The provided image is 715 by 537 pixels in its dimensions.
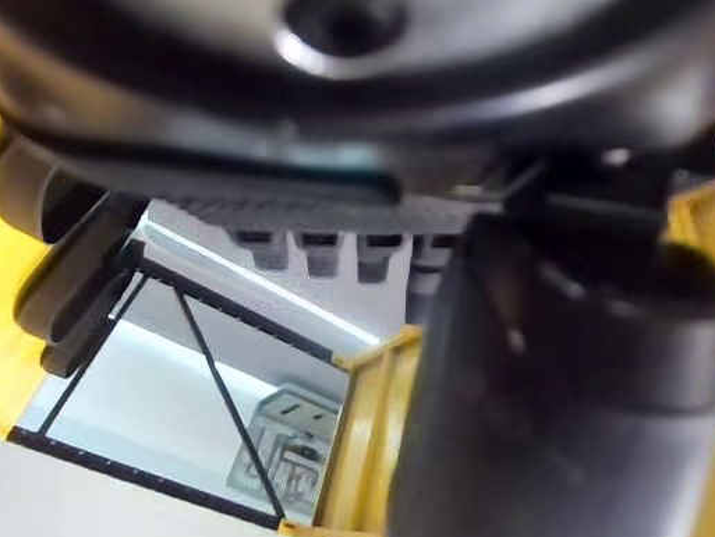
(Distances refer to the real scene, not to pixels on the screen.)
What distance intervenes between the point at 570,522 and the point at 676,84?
0.05 meters

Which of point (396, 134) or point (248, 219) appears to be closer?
point (396, 134)

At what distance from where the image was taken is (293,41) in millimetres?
47

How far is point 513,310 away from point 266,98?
0.04 metres

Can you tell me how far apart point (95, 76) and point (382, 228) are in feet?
0.15

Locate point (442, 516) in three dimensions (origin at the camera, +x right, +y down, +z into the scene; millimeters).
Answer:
(12, 34, 55)

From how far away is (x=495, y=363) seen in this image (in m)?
0.05

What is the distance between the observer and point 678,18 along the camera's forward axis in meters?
0.04

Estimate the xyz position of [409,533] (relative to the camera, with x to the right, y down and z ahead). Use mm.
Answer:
(8, 42, 62)

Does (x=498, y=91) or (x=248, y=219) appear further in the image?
(x=248, y=219)

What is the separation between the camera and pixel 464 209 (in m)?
0.06

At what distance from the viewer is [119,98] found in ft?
0.16

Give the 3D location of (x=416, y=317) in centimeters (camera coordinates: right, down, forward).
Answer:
(1.7, 1.4, 11.9)

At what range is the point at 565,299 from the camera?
45 mm

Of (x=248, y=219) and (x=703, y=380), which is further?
(x=248, y=219)

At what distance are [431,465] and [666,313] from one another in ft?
0.11

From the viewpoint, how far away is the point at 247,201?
67 millimetres

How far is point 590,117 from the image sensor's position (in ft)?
0.16

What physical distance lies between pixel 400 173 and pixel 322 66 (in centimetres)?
1.5

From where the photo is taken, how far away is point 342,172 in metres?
0.06
